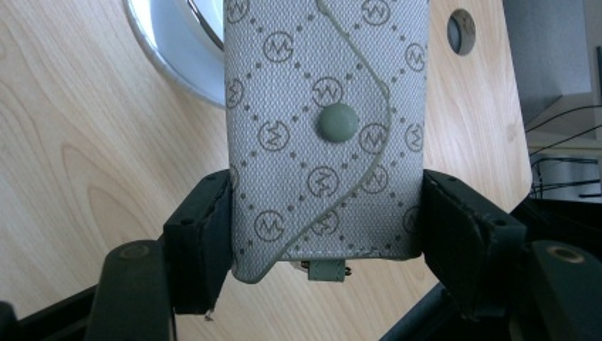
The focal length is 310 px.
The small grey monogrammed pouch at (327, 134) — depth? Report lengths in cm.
7.9 centimeters
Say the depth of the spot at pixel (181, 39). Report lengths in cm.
19.5 centimeters
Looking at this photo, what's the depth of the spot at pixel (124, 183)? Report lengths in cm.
19.9 centimeters
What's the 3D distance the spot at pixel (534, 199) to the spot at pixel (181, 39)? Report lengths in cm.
128.4 centimeters
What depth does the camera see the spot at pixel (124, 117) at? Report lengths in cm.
19.6 centimeters
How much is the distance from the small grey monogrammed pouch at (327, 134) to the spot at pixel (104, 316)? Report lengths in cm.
5.9 centimeters
